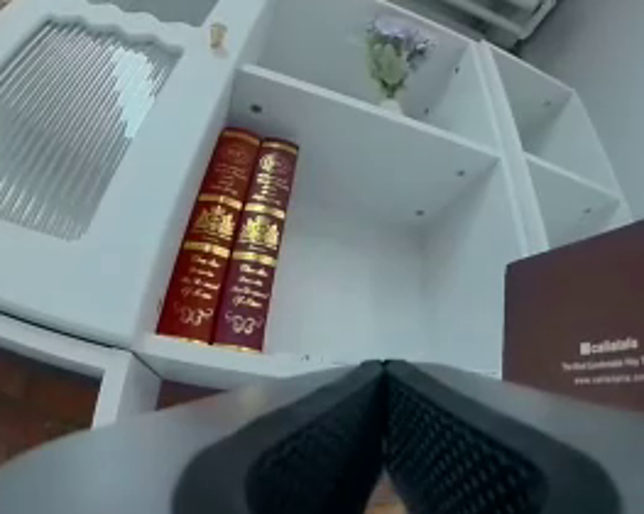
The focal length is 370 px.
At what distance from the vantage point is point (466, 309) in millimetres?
513

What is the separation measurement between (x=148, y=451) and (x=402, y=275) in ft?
1.92

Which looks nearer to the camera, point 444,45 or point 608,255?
point 608,255

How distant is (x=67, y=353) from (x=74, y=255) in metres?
0.07

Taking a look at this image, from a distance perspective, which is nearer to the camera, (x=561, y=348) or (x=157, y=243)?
(x=561, y=348)

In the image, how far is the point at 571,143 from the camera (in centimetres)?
64.7

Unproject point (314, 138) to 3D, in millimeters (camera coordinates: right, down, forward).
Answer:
(-12, -161, 487)

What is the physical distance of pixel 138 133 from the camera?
0.31 metres

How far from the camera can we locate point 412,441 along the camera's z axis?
0.10 meters

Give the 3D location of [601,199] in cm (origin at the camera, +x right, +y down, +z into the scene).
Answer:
(49.4, -8.4, 54.0)

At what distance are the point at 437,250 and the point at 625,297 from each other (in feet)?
1.55

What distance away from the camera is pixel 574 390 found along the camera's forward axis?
16.3cm

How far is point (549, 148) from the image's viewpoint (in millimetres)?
710

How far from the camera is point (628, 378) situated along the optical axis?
0.455ft

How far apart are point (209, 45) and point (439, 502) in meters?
0.45

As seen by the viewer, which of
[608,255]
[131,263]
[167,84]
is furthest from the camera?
[167,84]

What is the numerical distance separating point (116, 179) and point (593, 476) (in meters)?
0.34

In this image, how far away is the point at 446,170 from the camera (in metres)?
0.52

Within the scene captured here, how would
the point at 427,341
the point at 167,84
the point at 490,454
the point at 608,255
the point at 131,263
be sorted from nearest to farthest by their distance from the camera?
the point at 490,454 < the point at 608,255 < the point at 131,263 < the point at 167,84 < the point at 427,341

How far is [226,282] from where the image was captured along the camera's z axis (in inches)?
14.83

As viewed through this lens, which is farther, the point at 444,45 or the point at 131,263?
the point at 444,45

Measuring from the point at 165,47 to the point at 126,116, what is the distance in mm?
107

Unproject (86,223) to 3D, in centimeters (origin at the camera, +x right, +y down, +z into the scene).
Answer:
(-18.5, -2.0, 27.3)
